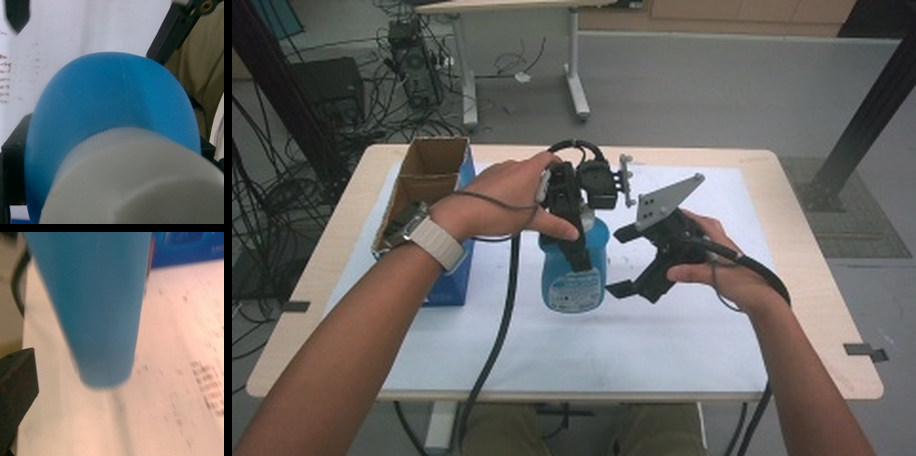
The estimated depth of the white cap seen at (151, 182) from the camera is 5.5 cm.
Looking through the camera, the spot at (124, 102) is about 8.5 cm away.
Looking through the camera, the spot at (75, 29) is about 28.9 cm away.
